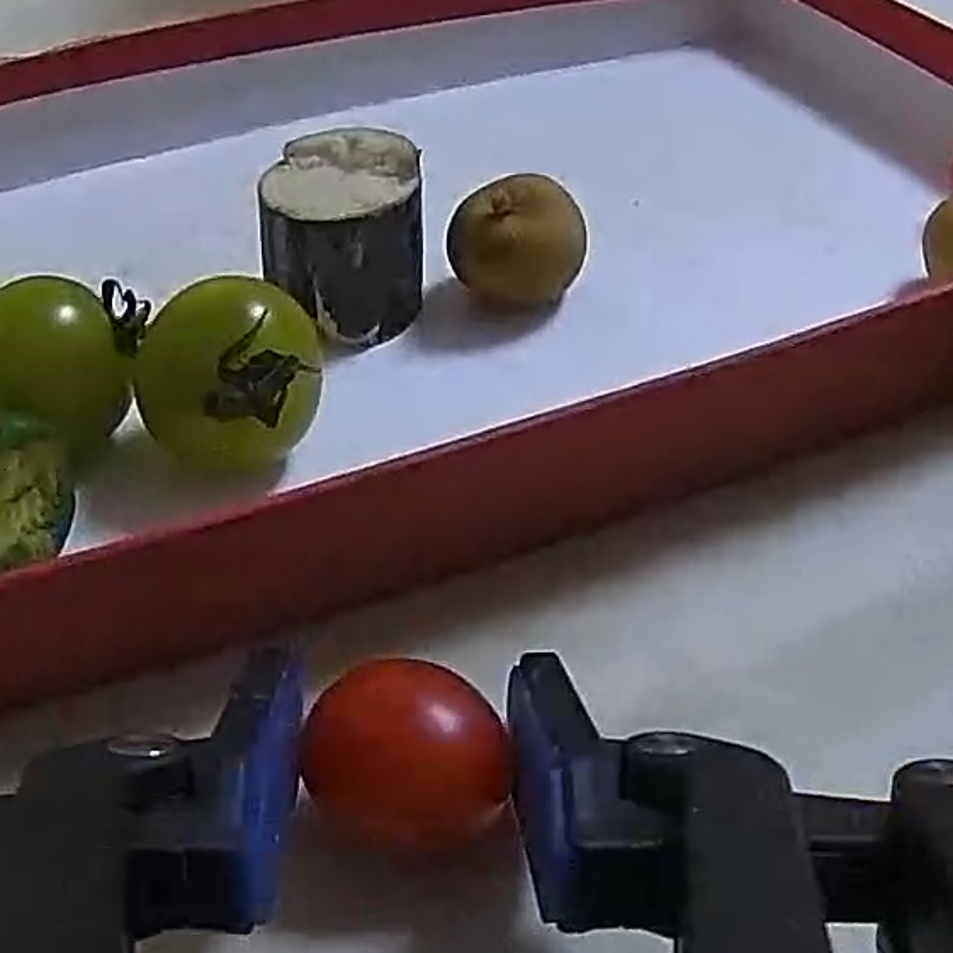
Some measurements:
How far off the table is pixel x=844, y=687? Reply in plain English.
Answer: It's 0.0 cm up.
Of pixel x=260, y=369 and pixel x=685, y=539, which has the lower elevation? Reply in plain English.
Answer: Pixel x=685, y=539 is lower.
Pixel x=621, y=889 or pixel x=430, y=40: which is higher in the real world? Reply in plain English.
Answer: It's pixel x=621, y=889.
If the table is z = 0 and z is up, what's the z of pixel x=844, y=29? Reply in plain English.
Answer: It's 2.3 cm up.
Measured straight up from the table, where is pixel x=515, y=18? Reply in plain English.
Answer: Its height is 2.2 cm.
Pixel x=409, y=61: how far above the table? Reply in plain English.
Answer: Its height is 1.5 cm.
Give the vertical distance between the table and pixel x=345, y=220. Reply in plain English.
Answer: It's 3.0 cm up.
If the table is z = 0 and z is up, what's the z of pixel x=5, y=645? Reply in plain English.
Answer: It's 2.0 cm up.
